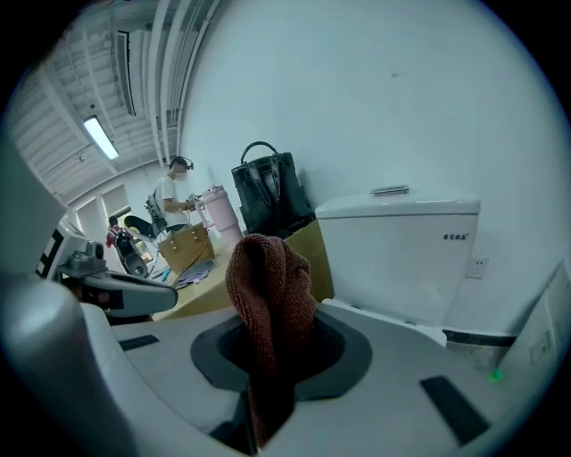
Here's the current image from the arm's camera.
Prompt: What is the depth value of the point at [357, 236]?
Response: 288 mm

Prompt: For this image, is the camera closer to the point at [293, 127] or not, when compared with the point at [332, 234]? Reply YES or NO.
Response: NO

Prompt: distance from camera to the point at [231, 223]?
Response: 480 mm

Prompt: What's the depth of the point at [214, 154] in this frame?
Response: 1108 mm

